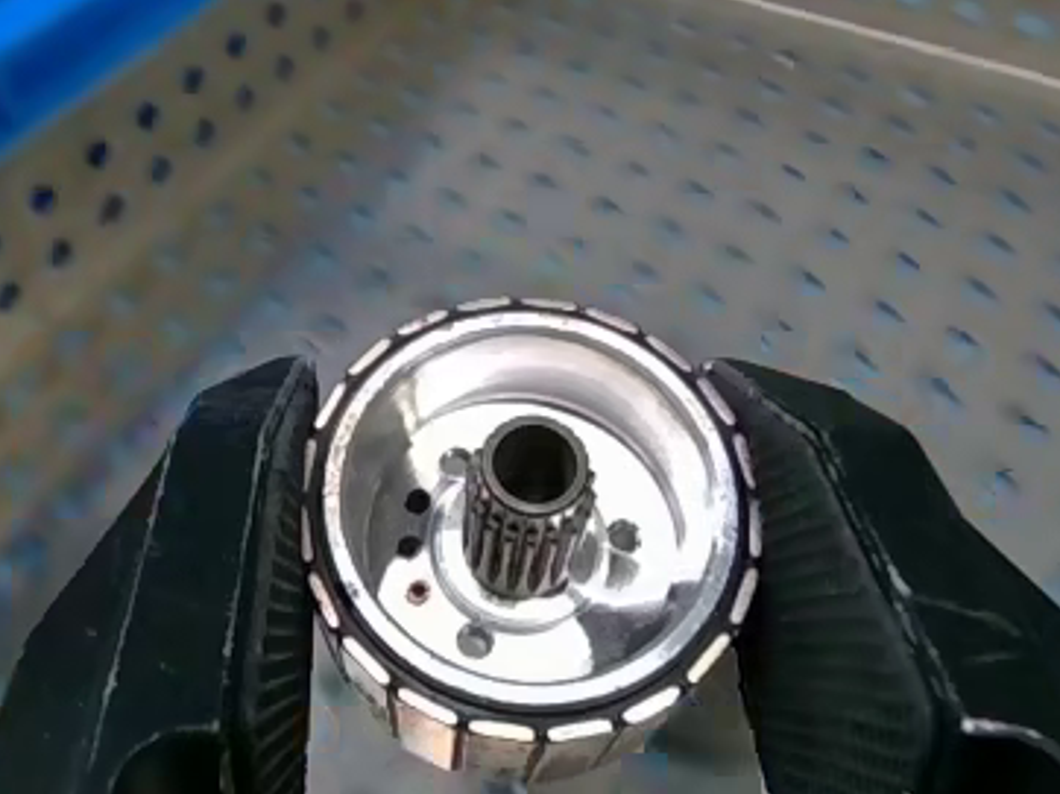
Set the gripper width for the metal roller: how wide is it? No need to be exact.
Approximately 3 cm
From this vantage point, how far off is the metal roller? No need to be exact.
Approximately 8 cm
